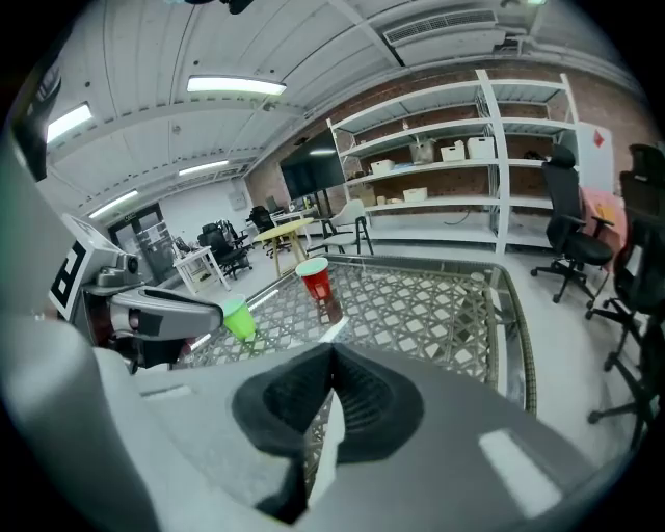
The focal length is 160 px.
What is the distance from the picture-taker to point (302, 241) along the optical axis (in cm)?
386.4

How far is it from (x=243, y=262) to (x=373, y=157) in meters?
3.306

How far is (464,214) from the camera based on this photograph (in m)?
1.828

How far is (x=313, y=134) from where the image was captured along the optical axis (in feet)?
8.795

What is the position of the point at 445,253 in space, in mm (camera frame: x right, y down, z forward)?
(1348, -153, 1664)

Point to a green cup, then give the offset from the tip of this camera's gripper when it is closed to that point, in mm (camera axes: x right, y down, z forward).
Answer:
(238,317), offset (-178, 48, 164)

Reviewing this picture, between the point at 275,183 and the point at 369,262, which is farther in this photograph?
the point at 275,183

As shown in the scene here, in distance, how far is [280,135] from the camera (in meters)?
3.083

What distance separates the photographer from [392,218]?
2602mm

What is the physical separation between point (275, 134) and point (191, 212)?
11.524 ft

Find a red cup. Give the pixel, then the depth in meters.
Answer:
(312, 278), 0.328 meters

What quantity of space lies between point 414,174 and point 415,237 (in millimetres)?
1029

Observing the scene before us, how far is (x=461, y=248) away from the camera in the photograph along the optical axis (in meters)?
1.637

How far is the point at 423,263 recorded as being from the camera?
389 mm

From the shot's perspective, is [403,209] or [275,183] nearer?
[403,209]

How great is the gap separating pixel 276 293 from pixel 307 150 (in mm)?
2226

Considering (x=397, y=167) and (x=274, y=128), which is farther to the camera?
(x=274, y=128)

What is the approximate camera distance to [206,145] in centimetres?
237.8

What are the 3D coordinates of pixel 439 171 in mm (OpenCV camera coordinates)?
(1503, -1339, 1799)
